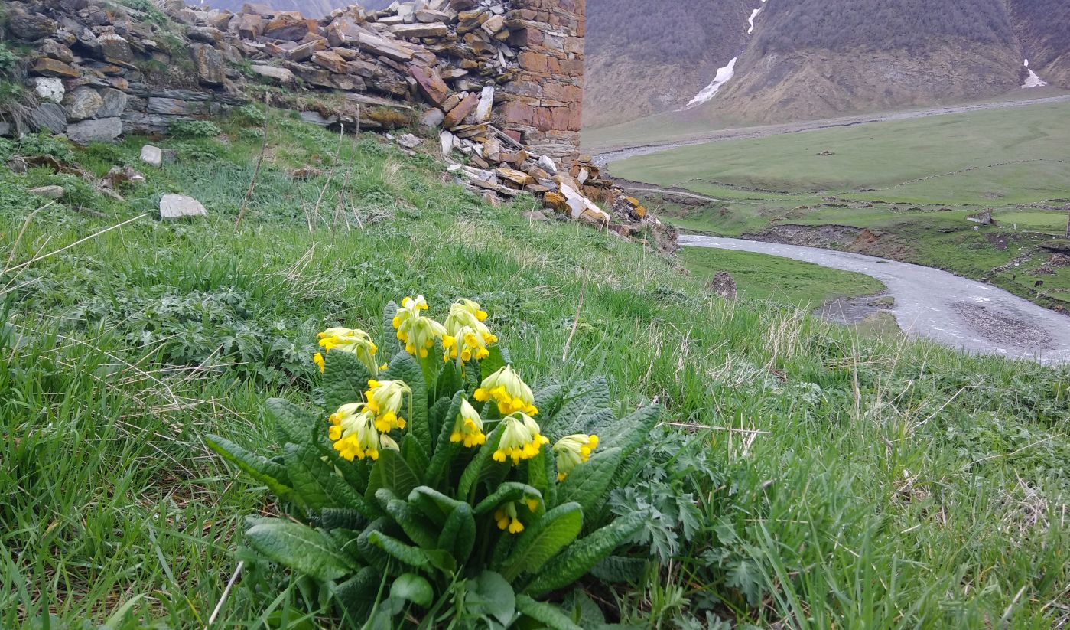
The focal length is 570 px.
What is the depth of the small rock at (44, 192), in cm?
548.8
